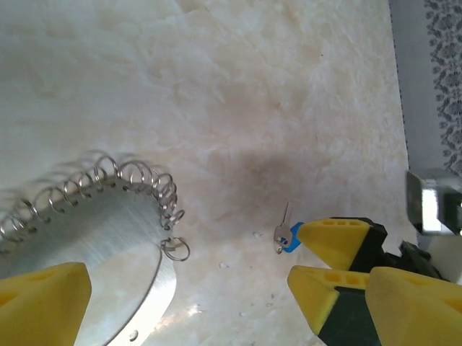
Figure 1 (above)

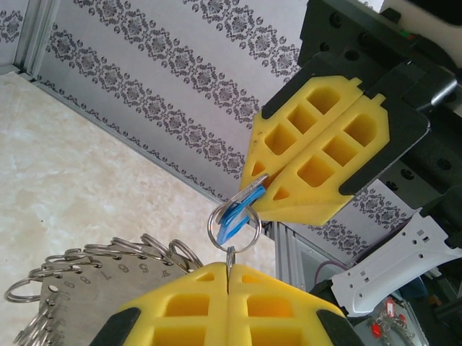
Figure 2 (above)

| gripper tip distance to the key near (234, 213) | 0.023 m |
